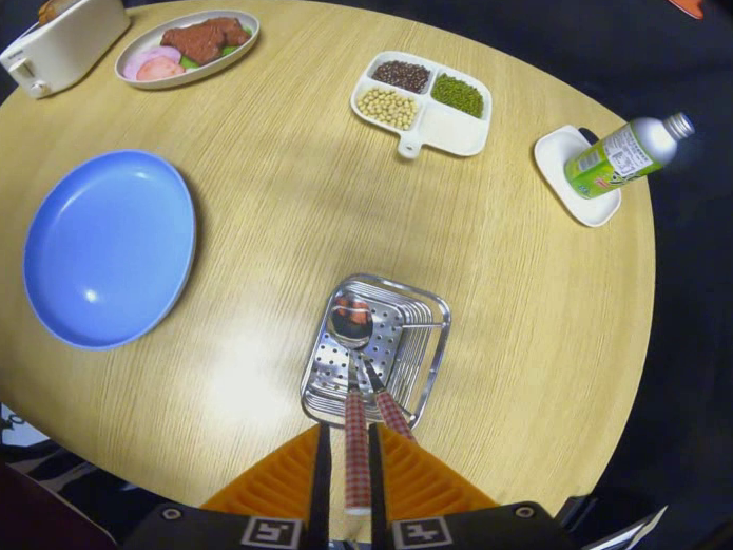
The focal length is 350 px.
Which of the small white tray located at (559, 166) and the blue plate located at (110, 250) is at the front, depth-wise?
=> the blue plate
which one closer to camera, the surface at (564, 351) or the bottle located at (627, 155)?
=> the bottle located at (627, 155)
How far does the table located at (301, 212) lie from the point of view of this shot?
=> 30.5 centimetres
